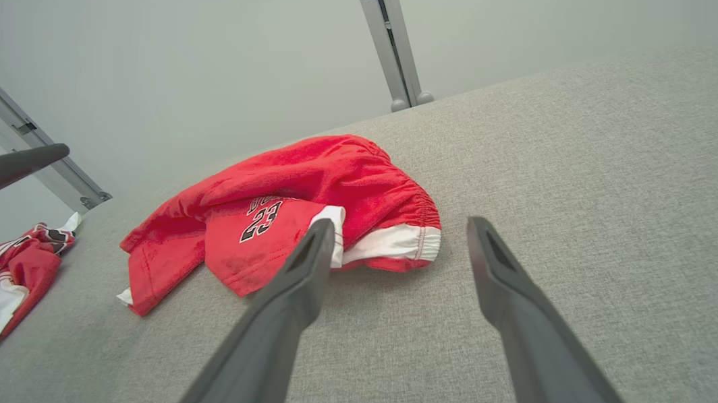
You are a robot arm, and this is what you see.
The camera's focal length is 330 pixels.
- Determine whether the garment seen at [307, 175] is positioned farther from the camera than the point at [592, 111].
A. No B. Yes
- A
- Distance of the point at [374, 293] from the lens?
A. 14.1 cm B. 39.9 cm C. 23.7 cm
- C
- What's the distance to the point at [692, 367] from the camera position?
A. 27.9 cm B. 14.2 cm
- B
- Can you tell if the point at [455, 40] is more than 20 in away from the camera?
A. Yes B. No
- A
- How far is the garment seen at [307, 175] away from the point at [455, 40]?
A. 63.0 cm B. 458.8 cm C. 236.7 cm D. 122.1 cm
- A
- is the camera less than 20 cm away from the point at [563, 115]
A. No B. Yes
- A
